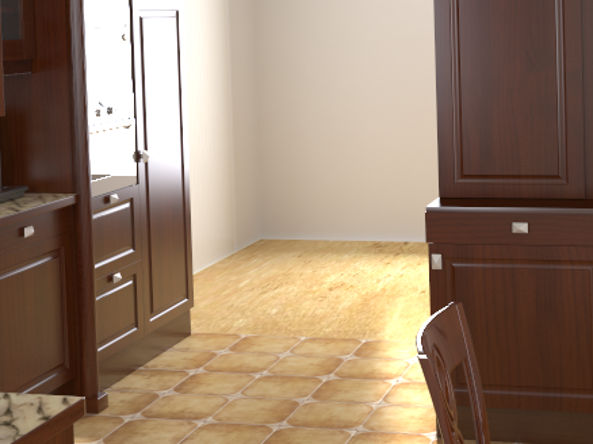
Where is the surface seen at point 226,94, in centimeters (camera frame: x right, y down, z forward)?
(-43, -79, 740)

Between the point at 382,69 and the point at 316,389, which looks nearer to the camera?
the point at 316,389

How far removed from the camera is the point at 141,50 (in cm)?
503

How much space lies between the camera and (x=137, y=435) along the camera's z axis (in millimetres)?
4359

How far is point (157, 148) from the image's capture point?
5199mm

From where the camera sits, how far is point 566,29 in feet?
12.7

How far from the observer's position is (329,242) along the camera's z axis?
774 cm

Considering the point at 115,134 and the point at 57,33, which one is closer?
the point at 57,33

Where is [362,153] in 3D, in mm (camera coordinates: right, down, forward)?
(422, -438, 7710)

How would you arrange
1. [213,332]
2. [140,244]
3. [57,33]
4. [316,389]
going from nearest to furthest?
[57,33] < [316,389] < [140,244] < [213,332]

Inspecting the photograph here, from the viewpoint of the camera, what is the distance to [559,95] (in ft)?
12.9

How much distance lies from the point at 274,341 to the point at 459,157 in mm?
1691

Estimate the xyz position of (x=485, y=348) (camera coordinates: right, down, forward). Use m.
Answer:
(0.62, 0.41, 3.99)

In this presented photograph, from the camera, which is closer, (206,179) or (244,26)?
(206,179)

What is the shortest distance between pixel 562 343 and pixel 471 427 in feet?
1.47

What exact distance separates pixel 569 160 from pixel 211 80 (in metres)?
3.58

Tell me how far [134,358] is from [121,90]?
1111 millimetres

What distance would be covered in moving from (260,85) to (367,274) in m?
1.72

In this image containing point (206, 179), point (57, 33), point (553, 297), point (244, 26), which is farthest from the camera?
point (244, 26)

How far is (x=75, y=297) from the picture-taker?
181 inches

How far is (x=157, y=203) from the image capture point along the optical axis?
17.1ft

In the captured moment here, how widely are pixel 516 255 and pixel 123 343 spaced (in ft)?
5.93

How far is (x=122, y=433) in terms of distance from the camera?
4.38m
